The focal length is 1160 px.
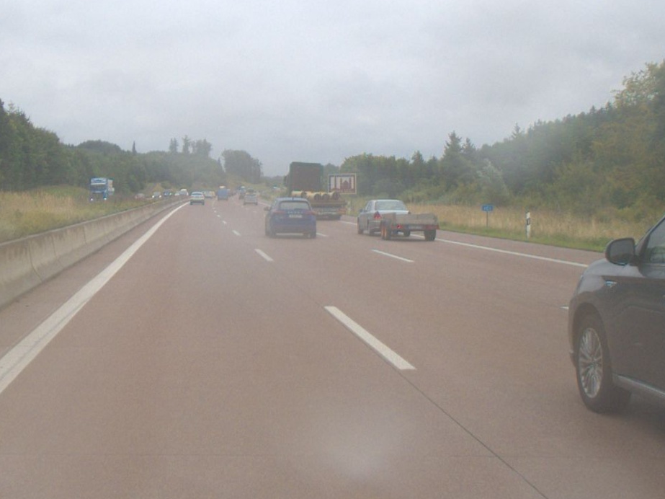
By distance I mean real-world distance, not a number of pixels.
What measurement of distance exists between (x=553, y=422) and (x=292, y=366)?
3.16 metres

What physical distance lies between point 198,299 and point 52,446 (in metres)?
10.5

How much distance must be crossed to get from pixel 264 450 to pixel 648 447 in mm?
2434

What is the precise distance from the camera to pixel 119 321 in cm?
1434

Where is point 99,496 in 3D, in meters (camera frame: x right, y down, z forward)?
(-1.22, 1.23, 6.06)

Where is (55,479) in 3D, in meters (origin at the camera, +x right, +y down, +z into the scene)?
(-1.50, 1.19, 6.26)

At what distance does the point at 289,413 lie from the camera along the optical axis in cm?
844

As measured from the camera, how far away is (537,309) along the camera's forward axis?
55.3ft

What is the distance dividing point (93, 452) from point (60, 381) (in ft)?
9.30

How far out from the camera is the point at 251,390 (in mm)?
9475

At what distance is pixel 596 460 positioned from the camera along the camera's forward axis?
23.9 feet

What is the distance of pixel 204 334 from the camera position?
13263 mm

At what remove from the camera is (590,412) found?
351 inches

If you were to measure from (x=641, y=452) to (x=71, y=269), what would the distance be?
18231 mm

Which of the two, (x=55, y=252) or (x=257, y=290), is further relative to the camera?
(x=55, y=252)

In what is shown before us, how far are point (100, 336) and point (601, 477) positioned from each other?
7.35m

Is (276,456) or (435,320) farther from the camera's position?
(435,320)

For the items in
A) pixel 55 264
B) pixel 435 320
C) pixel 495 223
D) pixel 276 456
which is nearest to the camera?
pixel 276 456

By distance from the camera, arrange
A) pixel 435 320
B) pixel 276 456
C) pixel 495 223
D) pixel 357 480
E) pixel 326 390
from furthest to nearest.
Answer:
pixel 495 223
pixel 435 320
pixel 326 390
pixel 276 456
pixel 357 480

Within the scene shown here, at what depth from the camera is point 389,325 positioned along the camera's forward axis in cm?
1450

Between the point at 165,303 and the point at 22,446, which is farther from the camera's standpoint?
the point at 165,303

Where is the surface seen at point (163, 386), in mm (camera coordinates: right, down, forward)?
(-1387, 1075, 9489)

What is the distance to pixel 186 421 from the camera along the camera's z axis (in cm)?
807
